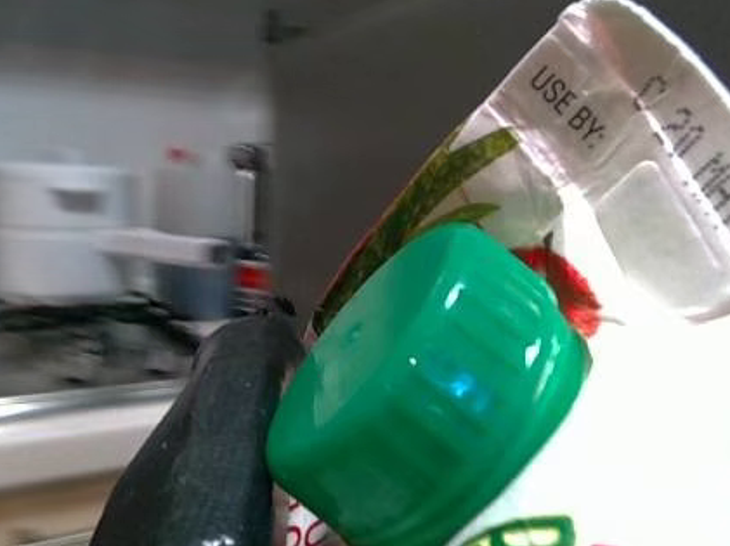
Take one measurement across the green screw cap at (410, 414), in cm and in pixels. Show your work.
True size ≈ 3.0 cm
Edges: (322, 519), (531, 271)
Apparent size = √((531 − 322)² + (519 − 271)²) = 324 px
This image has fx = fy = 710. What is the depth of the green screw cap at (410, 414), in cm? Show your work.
Distance = focal length × true size ÷ apparent size = 710 × 3.0 ÷ 324 = 6.6 cm
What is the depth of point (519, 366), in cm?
6.3
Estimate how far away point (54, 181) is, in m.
0.831
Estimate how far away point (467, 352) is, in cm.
6.2
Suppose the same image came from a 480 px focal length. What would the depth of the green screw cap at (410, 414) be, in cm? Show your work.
Distance = focal length × true size ÷ apparent size = 480 × 3.0 ÷ 324 = 4.4 cm
